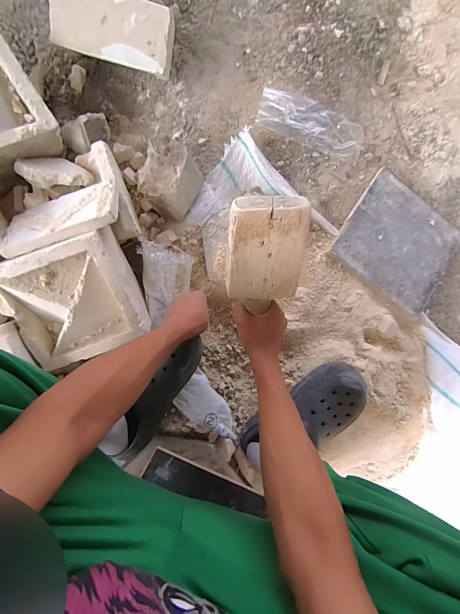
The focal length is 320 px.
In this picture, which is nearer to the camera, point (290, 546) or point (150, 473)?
point (290, 546)

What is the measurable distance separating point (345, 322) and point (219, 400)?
12.01 inches

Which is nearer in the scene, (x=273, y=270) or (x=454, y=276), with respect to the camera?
(x=273, y=270)

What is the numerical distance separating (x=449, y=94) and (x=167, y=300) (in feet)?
2.562

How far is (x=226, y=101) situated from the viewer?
2.212 feet

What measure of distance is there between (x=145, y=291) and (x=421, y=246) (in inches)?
23.51

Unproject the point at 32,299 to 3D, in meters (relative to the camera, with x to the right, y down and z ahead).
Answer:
(-0.336, -0.012, 0.536)

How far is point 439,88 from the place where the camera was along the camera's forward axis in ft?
2.329

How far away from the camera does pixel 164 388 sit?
1.803 ft

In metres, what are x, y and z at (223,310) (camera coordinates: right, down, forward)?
(-0.013, 0.007, 0.645)

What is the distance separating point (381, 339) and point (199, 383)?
0.392 m

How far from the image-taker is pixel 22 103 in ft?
1.715

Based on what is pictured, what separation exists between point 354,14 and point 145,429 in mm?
949

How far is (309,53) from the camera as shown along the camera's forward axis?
0.670m

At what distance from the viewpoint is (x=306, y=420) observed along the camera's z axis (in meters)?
0.568

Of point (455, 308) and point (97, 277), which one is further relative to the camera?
point (455, 308)

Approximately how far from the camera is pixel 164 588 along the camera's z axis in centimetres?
25.6

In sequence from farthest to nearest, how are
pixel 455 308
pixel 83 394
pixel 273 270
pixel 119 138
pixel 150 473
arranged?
pixel 455 308, pixel 119 138, pixel 150 473, pixel 273 270, pixel 83 394

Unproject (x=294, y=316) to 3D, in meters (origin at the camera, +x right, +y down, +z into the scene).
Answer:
(0.128, 0.018, 0.627)

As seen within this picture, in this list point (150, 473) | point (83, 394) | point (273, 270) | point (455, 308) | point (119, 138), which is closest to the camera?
point (83, 394)

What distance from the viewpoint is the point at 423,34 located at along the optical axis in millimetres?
709

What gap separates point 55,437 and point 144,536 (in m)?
0.153

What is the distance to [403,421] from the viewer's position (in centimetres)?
66.3
